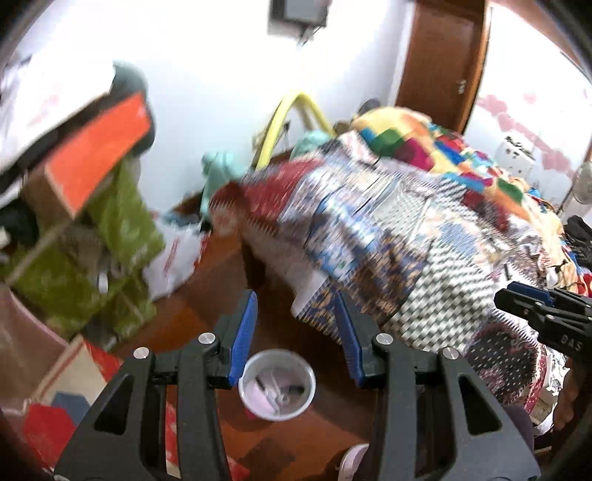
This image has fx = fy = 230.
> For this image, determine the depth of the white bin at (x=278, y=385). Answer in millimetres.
592 millimetres
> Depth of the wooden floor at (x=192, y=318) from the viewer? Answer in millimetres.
736 millimetres
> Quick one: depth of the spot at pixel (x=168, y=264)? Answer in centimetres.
74.2 centimetres
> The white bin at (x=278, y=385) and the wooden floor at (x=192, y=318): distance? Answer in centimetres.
38.8 centimetres
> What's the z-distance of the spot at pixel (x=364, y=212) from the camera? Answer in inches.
17.8 inches
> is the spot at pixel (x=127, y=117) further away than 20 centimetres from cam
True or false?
true
